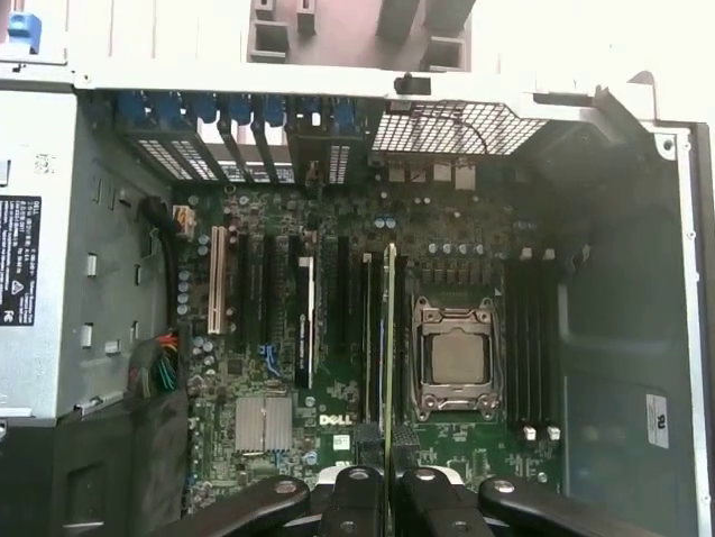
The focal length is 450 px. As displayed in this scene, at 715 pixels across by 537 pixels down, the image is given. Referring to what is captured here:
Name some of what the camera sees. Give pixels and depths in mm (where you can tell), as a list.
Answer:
- socket [452, 358]: 367 mm
- ram [390, 337]

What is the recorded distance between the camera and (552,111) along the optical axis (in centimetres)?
25.9

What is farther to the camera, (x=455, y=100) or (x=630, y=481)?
(x=630, y=481)

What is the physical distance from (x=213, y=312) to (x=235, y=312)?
0.056 feet

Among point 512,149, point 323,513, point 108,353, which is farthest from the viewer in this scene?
point 512,149

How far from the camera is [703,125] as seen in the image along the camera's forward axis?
0.813 feet

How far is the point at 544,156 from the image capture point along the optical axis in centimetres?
33.1

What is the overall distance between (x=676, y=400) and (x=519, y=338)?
136mm

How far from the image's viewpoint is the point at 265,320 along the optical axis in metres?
0.360

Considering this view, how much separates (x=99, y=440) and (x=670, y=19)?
602 millimetres

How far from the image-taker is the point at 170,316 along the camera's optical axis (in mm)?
354

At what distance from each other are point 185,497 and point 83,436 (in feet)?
0.517

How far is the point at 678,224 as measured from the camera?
24.5 cm

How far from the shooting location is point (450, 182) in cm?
36.3

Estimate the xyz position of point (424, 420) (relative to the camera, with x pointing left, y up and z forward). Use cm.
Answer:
(-5.6, -12.6, 36.6)

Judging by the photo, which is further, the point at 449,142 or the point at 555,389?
the point at 555,389

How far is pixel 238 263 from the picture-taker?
0.362 m

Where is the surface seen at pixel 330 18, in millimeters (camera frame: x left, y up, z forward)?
(25, 231, 411)
